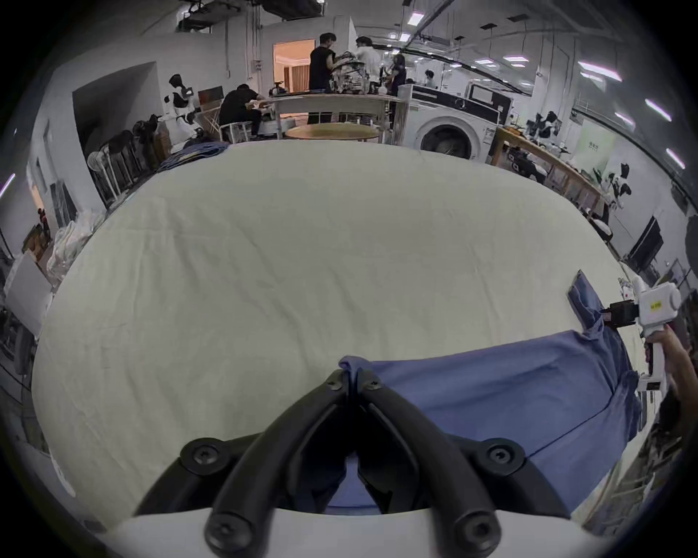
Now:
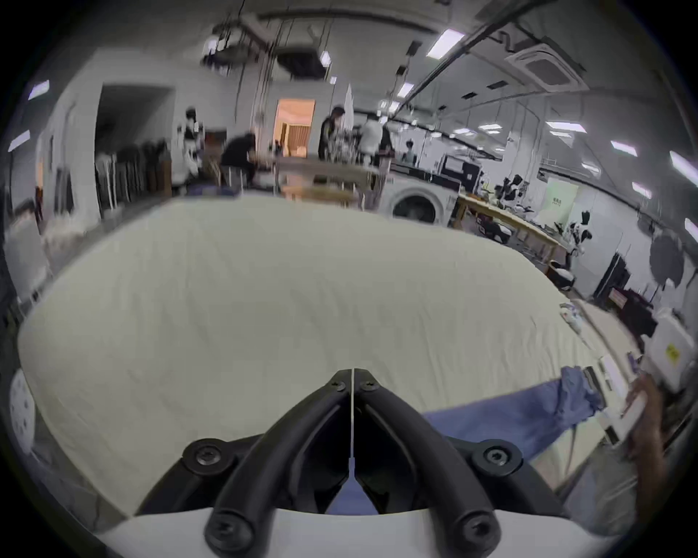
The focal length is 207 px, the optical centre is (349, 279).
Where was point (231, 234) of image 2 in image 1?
[200, 206]
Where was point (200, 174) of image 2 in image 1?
[199, 135]
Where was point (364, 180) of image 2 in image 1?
[382, 112]
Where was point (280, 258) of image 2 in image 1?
[259, 235]
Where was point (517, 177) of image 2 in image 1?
[551, 113]
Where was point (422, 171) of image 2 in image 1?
[453, 96]
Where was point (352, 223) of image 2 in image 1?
[371, 162]
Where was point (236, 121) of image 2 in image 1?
[230, 75]
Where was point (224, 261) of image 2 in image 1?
[182, 255]
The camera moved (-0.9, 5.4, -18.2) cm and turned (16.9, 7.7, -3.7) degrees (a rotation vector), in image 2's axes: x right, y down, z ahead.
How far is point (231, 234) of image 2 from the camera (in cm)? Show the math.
Same point in image 1: (200, 206)
Lens distortion: too large to triangulate
Estimated depth ≈ 49.3 cm
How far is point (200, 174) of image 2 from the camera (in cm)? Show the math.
Same point in image 1: (199, 135)
Lens distortion: too large to triangulate
Estimated depth ≈ 250.5 cm
